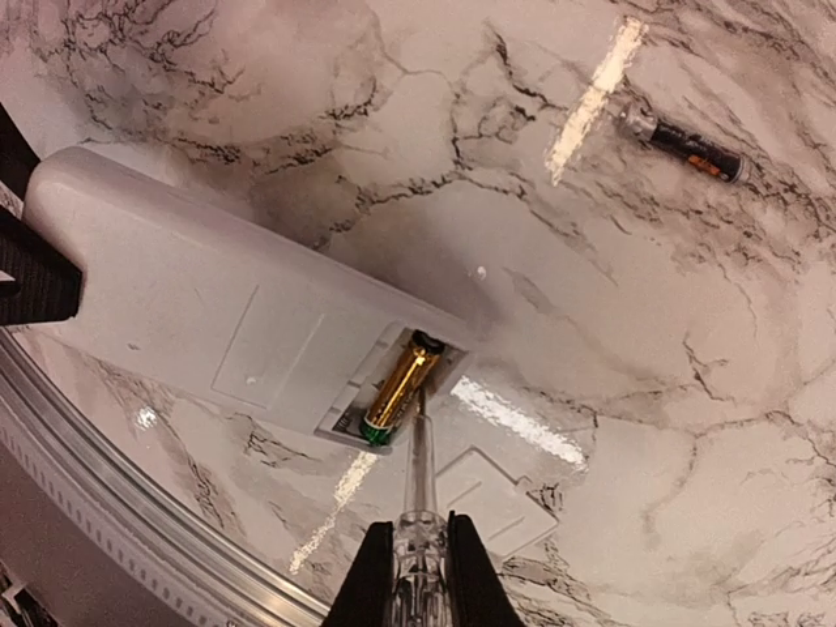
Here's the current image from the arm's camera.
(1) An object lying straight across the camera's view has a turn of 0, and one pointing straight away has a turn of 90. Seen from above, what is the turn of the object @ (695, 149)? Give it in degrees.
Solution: About 18 deg.
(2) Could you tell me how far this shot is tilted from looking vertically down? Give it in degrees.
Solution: About 20 deg.
